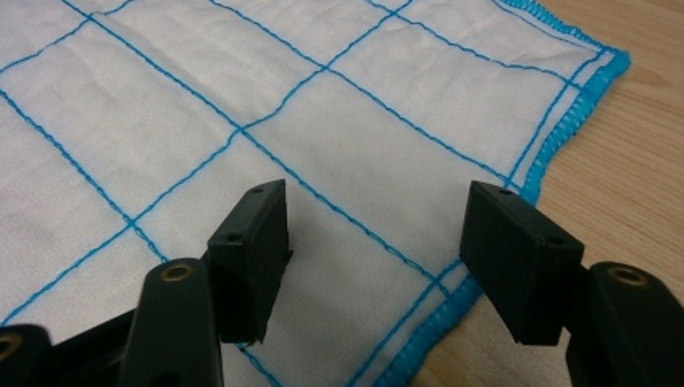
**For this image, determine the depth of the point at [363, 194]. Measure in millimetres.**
120 mm or so.

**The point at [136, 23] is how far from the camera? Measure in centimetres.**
16.1 cm.

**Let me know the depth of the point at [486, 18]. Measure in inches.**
Its depth is about 6.4 in.

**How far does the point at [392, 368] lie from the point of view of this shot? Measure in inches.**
Close to 3.7 in.

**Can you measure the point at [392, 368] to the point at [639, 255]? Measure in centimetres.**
Best guess: 8.6 cm.

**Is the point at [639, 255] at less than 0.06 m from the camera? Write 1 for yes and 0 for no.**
0

